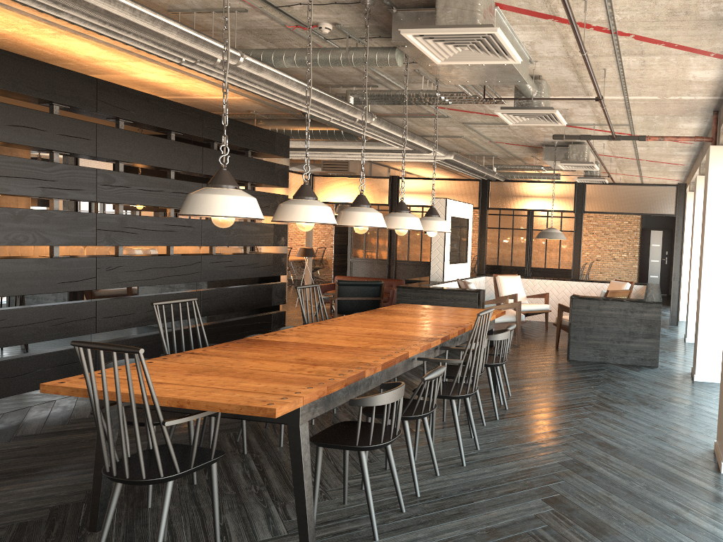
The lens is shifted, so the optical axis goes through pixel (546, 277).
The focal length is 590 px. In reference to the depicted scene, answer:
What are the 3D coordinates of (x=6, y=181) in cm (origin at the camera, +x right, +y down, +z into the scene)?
(-406, -71, 441)

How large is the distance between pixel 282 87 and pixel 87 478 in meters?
3.27

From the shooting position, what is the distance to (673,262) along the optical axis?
1140 cm

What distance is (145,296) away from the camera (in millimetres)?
5675

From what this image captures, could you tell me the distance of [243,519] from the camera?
305cm

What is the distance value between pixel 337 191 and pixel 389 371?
10.1 metres

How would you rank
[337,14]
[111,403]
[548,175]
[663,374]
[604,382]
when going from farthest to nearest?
[548,175]
[663,374]
[604,382]
[337,14]
[111,403]

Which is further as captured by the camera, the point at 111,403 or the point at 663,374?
the point at 663,374

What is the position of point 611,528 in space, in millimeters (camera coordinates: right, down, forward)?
(346, 1342, 3135)

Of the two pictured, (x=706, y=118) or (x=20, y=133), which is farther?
(x=706, y=118)

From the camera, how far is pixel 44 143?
4665mm

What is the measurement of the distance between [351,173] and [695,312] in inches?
300

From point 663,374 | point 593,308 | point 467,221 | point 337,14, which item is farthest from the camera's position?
point 467,221

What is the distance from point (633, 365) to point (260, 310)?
478 cm

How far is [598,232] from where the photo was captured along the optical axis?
646 inches

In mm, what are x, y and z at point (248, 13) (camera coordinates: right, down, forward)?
(-2225, -1954, 4359)

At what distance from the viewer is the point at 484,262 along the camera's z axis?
12.0m

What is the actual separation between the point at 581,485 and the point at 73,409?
4.14 metres

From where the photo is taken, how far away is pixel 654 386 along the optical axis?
6.37 meters

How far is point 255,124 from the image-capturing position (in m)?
7.99

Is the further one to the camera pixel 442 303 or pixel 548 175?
pixel 548 175

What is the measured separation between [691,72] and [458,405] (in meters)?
3.60

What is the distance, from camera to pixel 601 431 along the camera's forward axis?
475 cm
